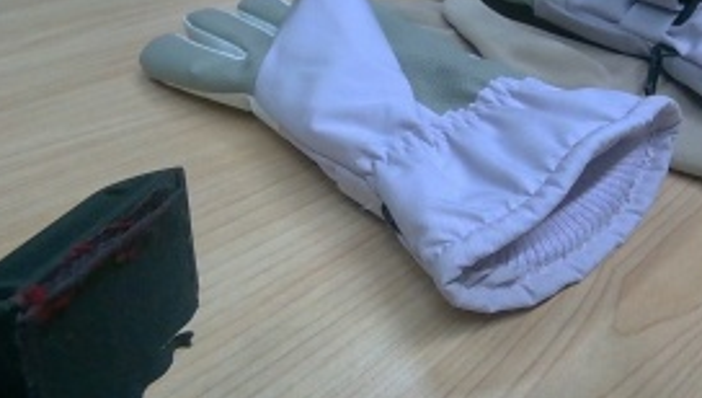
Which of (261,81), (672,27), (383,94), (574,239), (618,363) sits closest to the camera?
(618,363)

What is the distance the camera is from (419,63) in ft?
0.830

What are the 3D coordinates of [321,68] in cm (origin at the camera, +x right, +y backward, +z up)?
(-1.1, -21.6, 5.0)

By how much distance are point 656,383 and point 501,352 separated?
0.041m

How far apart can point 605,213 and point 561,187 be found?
2.9 centimetres

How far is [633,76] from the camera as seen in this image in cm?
26.7

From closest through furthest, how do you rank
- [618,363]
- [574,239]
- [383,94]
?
[618,363] < [574,239] < [383,94]

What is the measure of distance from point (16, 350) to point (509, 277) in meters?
0.129

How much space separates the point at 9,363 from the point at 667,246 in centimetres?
18.7

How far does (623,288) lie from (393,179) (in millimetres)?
80

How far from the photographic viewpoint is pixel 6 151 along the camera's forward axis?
0.248 m

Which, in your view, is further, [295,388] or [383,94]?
[383,94]

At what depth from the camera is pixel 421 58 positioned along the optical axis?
0.255 m

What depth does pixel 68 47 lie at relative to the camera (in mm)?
334

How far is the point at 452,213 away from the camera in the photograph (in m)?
0.163

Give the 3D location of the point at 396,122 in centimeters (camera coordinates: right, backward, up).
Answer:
(1.6, -19.5, 2.7)

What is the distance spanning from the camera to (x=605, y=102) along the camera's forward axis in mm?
179

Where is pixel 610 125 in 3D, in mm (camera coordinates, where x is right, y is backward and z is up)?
(82, -169, 23)

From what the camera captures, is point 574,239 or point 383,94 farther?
point 383,94

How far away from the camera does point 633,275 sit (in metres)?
0.173

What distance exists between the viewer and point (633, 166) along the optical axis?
0.183m

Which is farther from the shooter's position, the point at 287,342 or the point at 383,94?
the point at 383,94

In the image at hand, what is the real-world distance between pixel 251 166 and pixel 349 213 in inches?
1.98
